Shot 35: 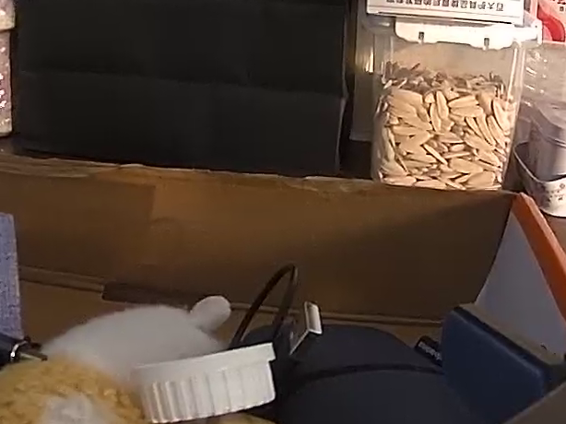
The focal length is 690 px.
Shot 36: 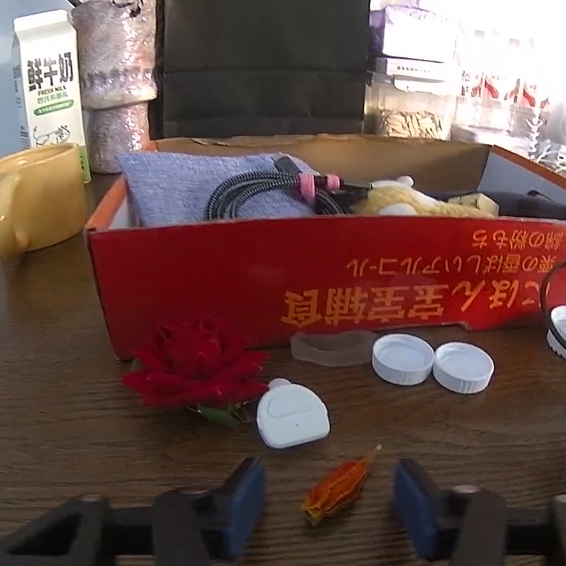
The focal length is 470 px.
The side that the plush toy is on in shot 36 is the right.
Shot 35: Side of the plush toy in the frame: left.
